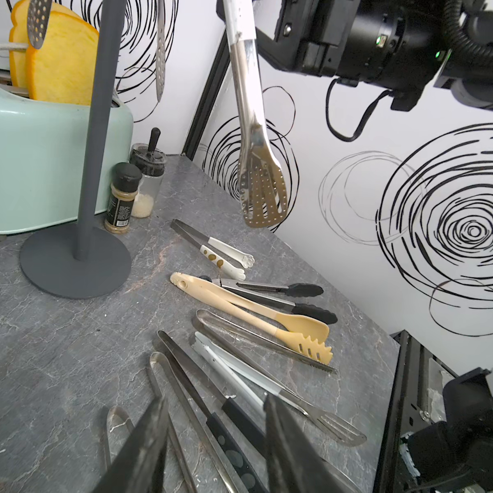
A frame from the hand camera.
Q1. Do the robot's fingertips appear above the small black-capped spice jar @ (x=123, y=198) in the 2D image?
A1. No.

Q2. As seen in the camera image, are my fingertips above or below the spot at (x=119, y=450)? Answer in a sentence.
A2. The fingertips appear above the spot at (x=119, y=450) in the camera image.

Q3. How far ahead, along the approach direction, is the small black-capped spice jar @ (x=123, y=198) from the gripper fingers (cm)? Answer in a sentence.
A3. Measured along the approach axis, the fingertips are short of the small black-capped spice jar @ (x=123, y=198) by 34.6 centimeters.

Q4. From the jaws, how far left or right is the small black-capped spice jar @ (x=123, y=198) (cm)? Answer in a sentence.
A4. Lining my fingers up with the small black-capped spice jar @ (x=123, y=198) takes a sideways move of 13.9 centimeters left.

